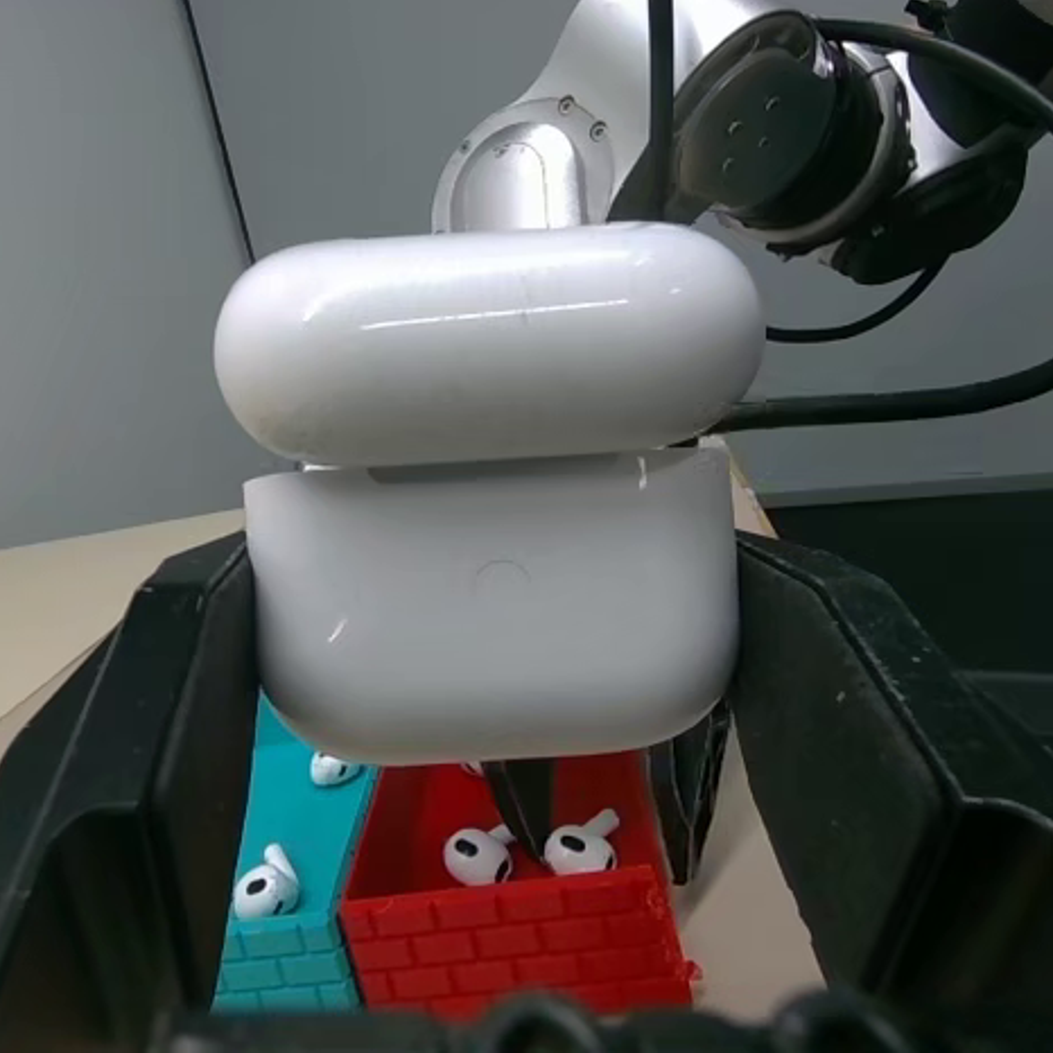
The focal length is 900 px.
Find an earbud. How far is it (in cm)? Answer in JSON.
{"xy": [577, 850], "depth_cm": 22.9}
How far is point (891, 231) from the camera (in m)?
0.29
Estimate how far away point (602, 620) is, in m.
0.09
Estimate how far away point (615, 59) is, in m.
0.23
